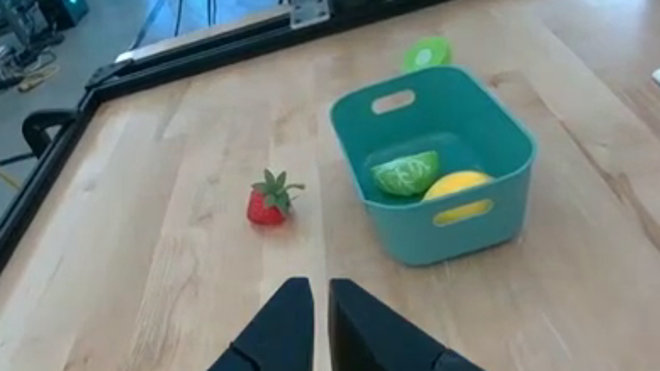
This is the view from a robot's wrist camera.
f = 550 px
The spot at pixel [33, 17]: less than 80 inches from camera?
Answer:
No
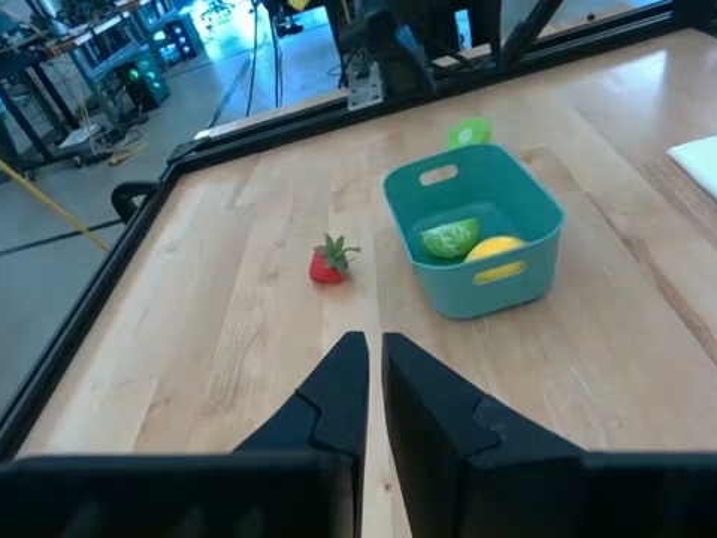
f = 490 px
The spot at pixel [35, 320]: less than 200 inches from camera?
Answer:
Yes
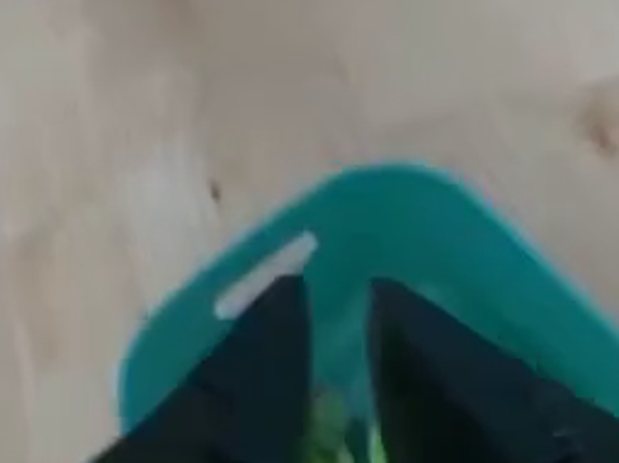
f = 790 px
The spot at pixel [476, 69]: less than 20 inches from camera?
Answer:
Yes
